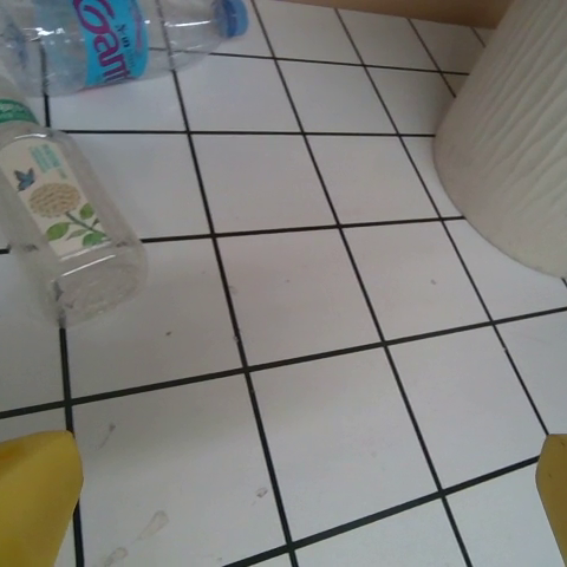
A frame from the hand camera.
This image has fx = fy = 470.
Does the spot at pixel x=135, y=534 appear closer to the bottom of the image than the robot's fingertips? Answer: yes
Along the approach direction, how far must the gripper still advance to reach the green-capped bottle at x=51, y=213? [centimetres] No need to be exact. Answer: 16
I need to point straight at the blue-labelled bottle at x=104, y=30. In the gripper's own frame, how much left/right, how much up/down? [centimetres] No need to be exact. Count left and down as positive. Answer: [+14, -9]
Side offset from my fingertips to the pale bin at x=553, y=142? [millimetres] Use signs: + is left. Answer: -170
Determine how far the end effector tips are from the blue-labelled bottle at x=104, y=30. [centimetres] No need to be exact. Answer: 33
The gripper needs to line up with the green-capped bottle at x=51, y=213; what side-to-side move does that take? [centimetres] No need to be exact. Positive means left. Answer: +13
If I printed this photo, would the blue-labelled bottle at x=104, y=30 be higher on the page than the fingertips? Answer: yes
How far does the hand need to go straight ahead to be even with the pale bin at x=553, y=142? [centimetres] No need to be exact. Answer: 26
